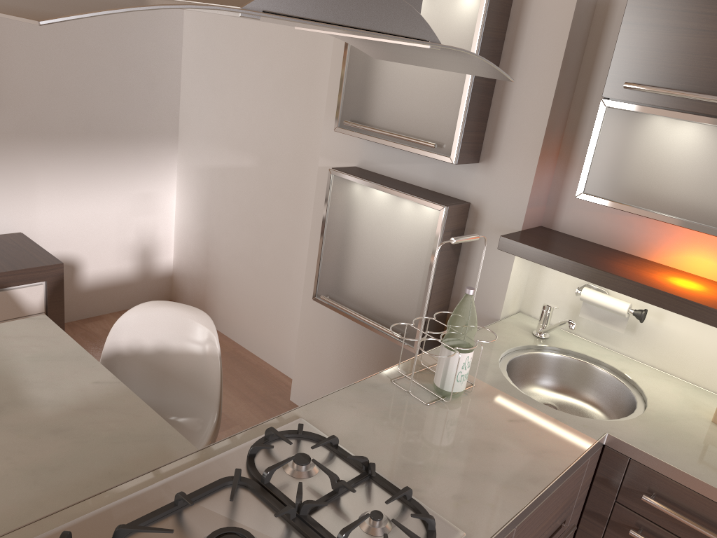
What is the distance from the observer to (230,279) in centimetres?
371

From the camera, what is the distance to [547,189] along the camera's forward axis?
7.41 feet

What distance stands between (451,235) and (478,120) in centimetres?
42

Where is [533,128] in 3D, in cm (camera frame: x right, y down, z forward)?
(60, -48, 212)

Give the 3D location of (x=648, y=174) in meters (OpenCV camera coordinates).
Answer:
(0.82, -0.26, 1.75)

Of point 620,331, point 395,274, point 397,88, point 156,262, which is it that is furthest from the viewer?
point 156,262

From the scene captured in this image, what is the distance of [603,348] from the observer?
222cm

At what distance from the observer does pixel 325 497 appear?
1.27 meters

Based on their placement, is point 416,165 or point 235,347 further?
point 235,347

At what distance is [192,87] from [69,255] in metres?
1.21

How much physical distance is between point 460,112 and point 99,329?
2.61 m

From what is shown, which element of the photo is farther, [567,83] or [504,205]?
[504,205]

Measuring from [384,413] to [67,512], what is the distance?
2.53 feet

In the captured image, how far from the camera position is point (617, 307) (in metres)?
2.08

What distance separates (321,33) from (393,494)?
2256 millimetres

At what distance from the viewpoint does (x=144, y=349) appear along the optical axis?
219 centimetres

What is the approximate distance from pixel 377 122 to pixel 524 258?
0.78m

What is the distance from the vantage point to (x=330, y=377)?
119 inches

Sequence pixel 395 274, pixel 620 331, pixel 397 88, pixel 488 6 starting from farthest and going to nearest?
pixel 395 274
pixel 397 88
pixel 620 331
pixel 488 6

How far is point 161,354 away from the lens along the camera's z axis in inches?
86.2

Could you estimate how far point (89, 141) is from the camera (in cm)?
344

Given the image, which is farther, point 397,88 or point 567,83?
point 397,88

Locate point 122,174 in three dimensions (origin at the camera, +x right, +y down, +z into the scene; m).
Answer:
(-1.39, -0.55, 3.65)
